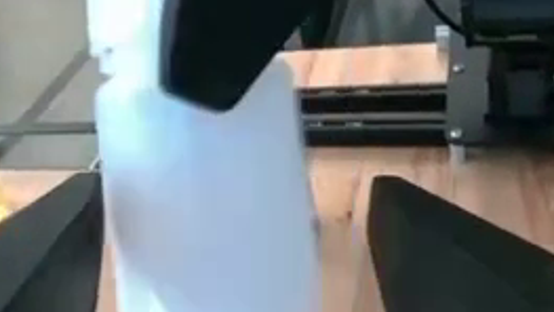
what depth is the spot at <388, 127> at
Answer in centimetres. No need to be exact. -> 62
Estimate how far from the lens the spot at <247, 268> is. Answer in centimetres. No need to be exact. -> 11
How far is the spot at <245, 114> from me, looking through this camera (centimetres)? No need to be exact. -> 11
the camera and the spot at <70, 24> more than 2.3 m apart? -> yes
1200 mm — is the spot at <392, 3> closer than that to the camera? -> no
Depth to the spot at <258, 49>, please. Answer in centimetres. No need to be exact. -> 10
